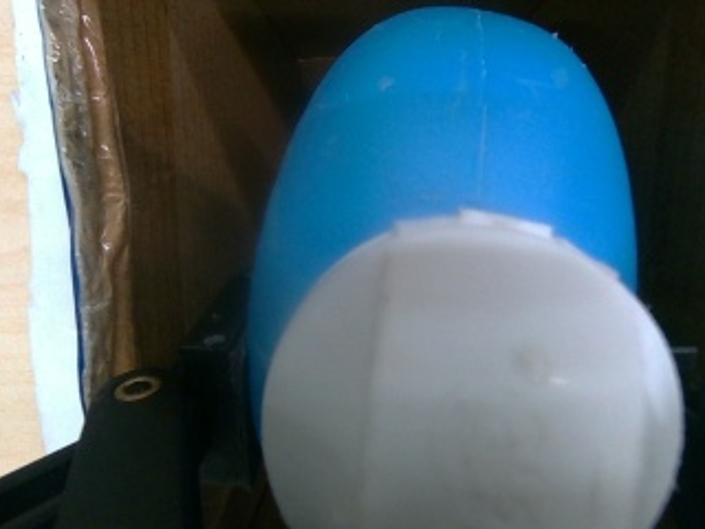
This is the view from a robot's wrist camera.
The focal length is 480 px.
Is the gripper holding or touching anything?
It seems to be at least touching a blue object with a white round end, though a firm grip can't be confirmed.
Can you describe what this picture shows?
A close-up of a rounded blue plastic object with a white, lid-like end, with black gripper parts near the bottom and dark brown wood-like surfaces behind it.
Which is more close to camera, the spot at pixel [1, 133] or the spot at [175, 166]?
the spot at [175, 166]
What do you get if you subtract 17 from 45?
28
